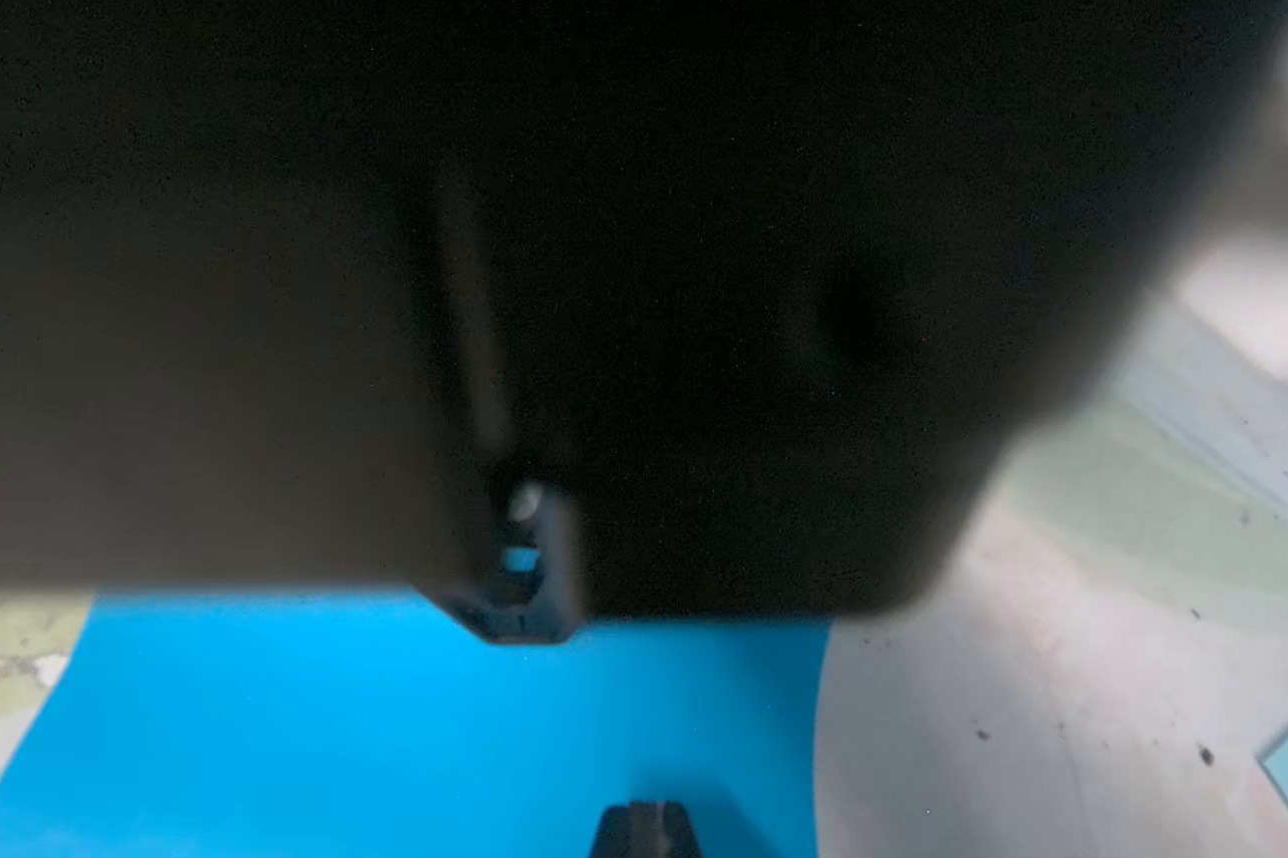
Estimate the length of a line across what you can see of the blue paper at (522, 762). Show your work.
Actual size ~ 12.0 cm
Endpoints: (31, 728), (812, 782)
Size in the image = sqrt((812 - 31)**2 + (782 - 728)**2) = 783 px
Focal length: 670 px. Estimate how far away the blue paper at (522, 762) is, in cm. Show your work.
Depth = focal length * actual size / size in the image = 670 * 12.0 / 783 = 10.3 cm
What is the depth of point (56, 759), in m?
0.095
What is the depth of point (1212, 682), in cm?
14.3
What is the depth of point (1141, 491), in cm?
16.2
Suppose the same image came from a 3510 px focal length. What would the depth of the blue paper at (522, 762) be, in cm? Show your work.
Depth = focal length * actual size / size in the image = 3510 * 12.0 / 783 = 53.8 cm
